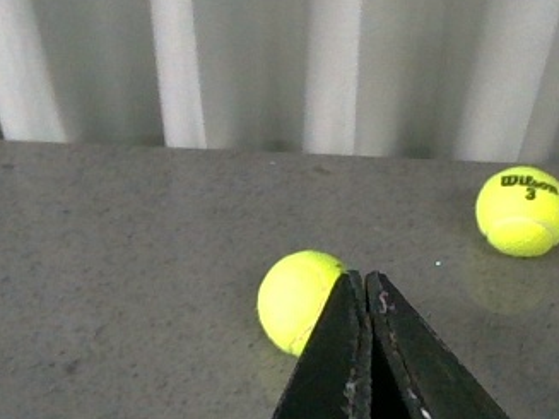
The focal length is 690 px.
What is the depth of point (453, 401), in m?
0.073
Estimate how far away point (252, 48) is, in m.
0.605
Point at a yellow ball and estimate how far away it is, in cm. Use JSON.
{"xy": [523, 209], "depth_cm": 50.3}
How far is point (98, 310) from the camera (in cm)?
47.2
